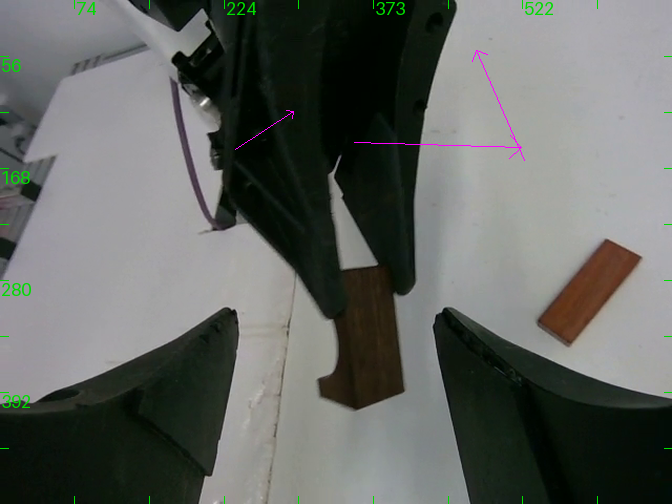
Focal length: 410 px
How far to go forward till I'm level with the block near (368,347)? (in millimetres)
Roughly 7 millimetres.
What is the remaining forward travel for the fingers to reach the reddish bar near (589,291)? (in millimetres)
Estimated 106 millimetres.
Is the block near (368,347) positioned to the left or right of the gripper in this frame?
Going by the photo, right.
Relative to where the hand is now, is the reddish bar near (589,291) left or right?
Right, I think.
